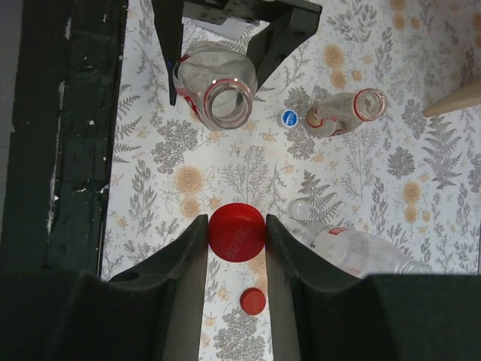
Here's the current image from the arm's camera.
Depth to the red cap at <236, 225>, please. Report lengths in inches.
5 in
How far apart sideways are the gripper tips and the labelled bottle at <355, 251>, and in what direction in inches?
right 5 in
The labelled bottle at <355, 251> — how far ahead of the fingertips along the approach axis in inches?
3 in
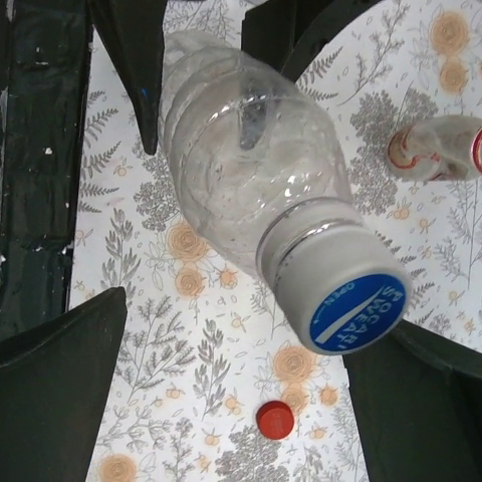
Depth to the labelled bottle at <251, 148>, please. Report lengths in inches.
5 in
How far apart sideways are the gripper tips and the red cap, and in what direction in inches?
right 2 in
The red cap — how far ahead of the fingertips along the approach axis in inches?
2 in
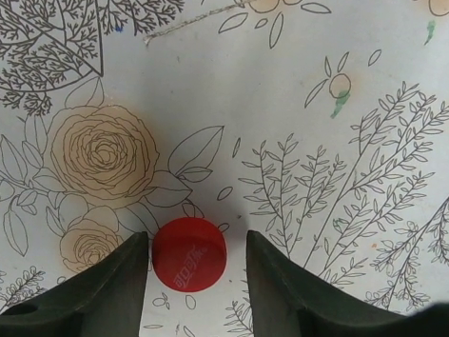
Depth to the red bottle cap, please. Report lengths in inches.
6 in
